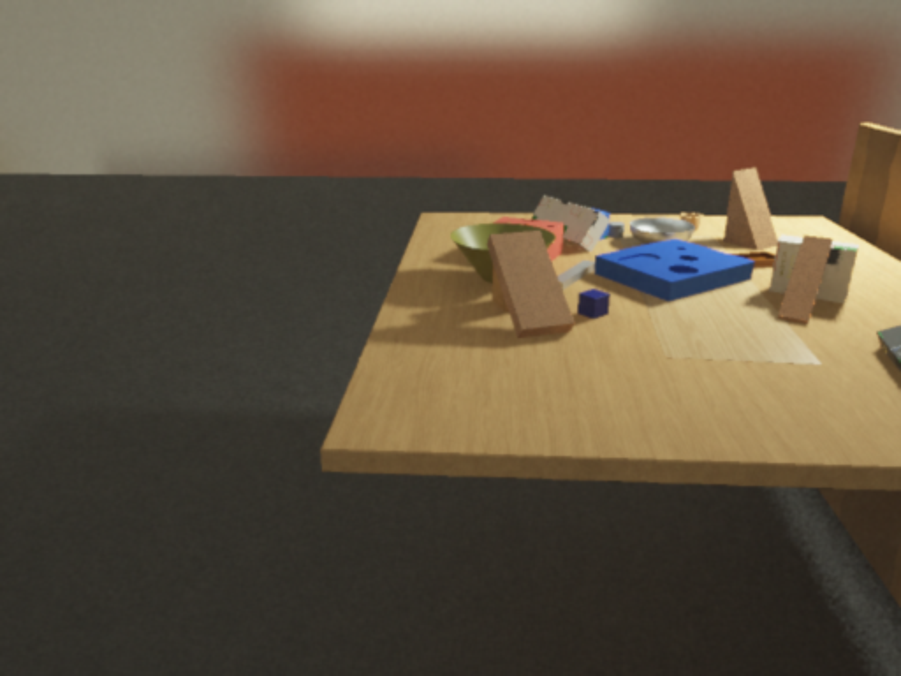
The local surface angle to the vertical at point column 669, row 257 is 88°.
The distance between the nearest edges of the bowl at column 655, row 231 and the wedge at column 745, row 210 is 7 cm.
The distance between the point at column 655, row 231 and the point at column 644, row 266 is 35 cm.
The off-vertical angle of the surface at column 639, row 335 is 90°.
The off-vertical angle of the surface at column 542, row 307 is 54°.
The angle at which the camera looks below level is 23°.
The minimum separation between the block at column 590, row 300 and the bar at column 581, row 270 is 10 cm.
